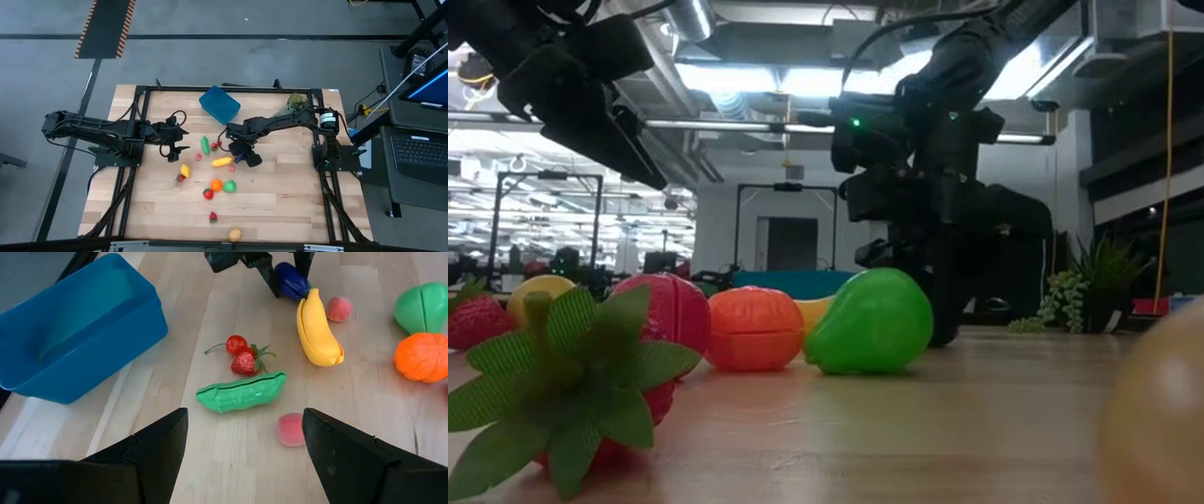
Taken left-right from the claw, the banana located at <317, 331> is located 8.5 cm to the right.
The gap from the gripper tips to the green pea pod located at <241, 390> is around 11.5 cm.
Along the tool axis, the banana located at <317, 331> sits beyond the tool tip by 14.7 cm.
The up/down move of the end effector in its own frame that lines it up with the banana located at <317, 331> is 2.2 cm up.
